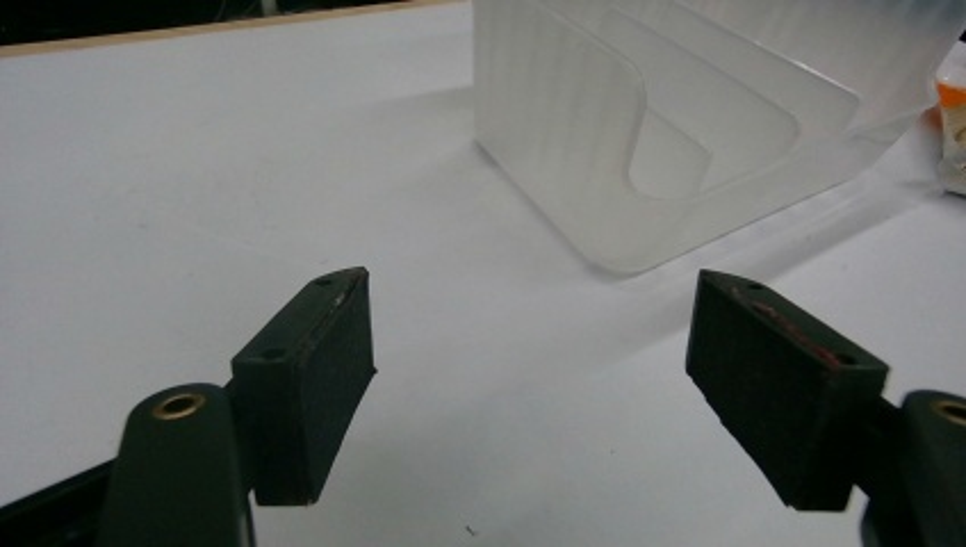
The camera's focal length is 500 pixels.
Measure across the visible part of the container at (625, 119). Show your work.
Real size ≈ 22.6 cm
Opposite edges: (477, 136), (896, 136)
Apparent size = 896 - 477 = 419 px
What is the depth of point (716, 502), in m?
0.161
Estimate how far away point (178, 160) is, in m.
0.243
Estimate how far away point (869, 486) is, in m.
0.066
